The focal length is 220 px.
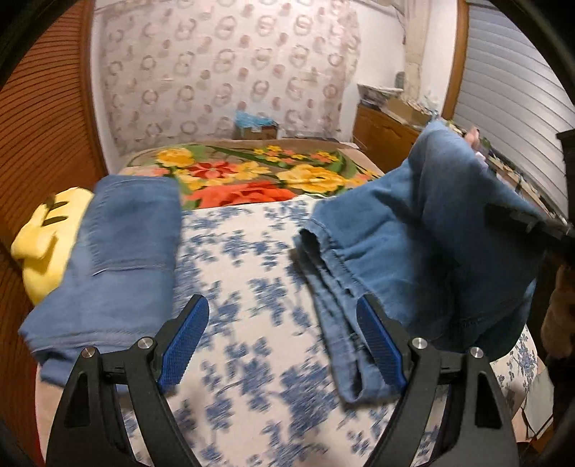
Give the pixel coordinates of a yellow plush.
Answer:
[47, 237]

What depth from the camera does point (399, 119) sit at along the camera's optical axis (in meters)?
1.395

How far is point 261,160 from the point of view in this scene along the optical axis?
108.3cm

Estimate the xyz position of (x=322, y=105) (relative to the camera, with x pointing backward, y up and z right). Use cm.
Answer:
(-174.3, 126.8, 37.2)

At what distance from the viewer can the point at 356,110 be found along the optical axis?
1.866 meters

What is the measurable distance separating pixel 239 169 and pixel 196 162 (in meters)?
0.244

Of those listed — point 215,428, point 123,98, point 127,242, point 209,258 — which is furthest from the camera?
point 123,98

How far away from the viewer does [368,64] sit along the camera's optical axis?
4.928 ft

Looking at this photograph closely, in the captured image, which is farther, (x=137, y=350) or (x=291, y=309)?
(x=291, y=309)

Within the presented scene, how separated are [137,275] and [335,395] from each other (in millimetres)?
205

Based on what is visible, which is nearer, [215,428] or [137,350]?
[137,350]

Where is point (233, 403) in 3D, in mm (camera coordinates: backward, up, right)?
(-143, -132, -40)

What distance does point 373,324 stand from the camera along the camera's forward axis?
89 mm

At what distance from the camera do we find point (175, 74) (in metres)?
1.233

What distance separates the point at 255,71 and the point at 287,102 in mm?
411

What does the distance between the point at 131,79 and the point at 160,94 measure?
326 millimetres

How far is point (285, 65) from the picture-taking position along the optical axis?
1.433 meters

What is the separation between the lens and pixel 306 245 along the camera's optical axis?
25.8 cm
